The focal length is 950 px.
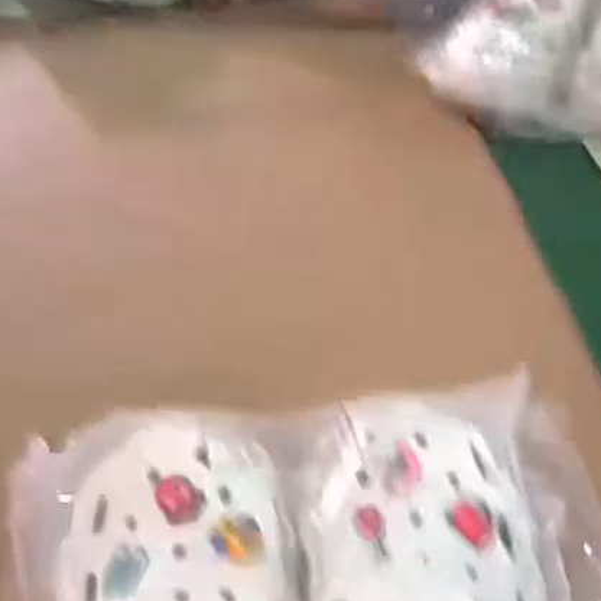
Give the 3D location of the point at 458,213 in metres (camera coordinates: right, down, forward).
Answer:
(0.140, -0.077, 0.845)

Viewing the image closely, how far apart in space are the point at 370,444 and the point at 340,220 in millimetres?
395

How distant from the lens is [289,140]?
3.020 feet

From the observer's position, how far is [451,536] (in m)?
0.469

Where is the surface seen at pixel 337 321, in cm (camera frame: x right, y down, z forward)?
(3.2, 1.8, 81.5)

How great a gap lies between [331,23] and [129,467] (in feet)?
2.743

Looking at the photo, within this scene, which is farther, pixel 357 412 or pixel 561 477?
pixel 561 477

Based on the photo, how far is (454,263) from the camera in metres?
0.822

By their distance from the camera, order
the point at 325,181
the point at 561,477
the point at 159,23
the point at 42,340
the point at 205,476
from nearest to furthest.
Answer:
the point at 205,476 < the point at 561,477 < the point at 42,340 < the point at 325,181 < the point at 159,23

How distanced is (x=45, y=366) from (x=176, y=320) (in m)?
0.117

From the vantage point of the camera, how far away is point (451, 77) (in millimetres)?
947

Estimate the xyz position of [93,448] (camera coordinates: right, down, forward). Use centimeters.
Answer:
(-11.1, 7.9, 50.6)

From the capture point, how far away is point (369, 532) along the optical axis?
0.460 m

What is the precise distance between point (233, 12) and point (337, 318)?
0.595m

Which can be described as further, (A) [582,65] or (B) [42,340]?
(A) [582,65]

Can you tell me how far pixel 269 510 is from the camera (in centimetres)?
47.1

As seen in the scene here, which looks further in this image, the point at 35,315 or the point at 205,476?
the point at 35,315

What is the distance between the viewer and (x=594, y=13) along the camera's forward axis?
94.4 cm

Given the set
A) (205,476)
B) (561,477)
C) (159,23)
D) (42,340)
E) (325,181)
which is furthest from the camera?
(159,23)

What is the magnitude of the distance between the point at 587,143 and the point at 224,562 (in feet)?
2.018

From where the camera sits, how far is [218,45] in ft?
3.850

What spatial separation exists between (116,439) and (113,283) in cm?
34.8

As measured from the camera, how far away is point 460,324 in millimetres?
792
